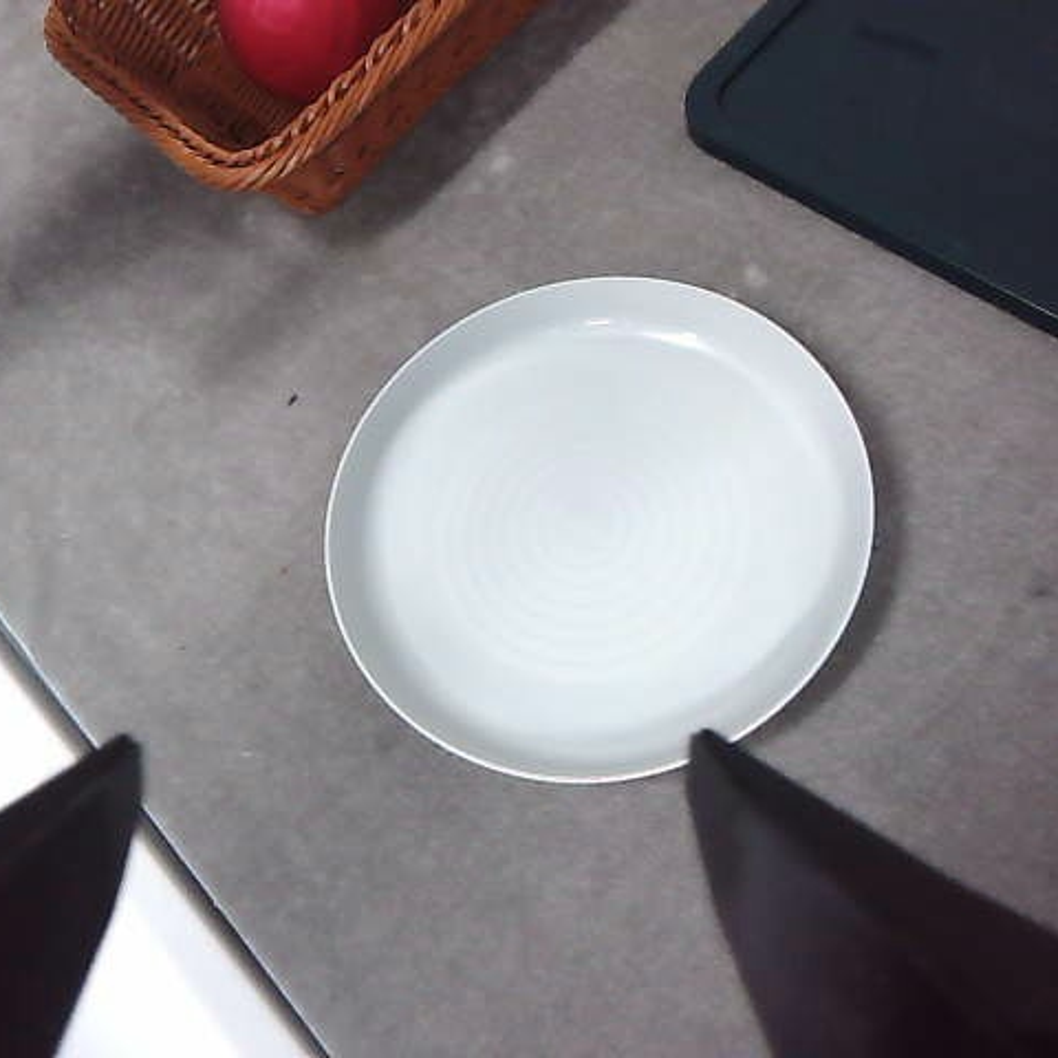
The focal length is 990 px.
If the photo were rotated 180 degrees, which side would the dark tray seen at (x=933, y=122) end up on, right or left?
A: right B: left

B

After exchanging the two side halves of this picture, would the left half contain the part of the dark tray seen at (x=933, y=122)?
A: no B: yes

B

